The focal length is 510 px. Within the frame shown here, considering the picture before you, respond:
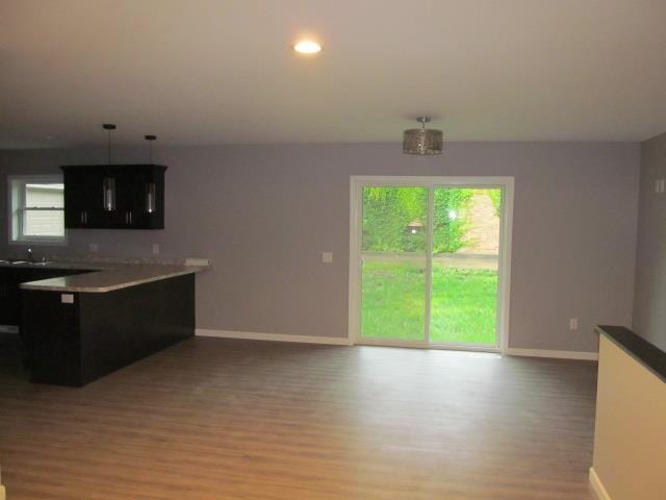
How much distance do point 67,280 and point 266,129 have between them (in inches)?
90.1

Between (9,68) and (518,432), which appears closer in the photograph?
(9,68)

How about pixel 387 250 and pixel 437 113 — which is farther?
pixel 387 250

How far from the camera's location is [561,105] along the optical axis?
11.9 feet

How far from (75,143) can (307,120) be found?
338cm

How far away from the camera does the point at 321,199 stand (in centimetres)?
588

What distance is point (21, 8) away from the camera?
2115 mm

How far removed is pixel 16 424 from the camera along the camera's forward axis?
11.6 ft

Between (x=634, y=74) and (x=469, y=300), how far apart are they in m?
3.36

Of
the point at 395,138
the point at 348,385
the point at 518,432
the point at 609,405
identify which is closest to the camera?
the point at 609,405

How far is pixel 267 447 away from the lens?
3.25m

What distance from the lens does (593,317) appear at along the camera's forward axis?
17.8ft

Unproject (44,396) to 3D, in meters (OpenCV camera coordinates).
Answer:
(-2.32, 1.17, 4.09)

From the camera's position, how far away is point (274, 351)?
18.3 ft

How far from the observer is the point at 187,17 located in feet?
7.11

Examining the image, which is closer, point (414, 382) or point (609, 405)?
point (609, 405)

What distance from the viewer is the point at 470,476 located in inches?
116

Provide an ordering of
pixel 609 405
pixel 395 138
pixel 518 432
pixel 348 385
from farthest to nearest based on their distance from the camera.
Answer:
pixel 395 138, pixel 348 385, pixel 518 432, pixel 609 405

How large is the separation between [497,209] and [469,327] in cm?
137

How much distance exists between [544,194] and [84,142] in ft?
17.3

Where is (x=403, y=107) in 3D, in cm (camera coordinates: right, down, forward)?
(53, -107, 383)

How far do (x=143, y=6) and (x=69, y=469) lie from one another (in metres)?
2.53

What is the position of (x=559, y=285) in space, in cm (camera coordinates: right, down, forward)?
(243, 39, 547)
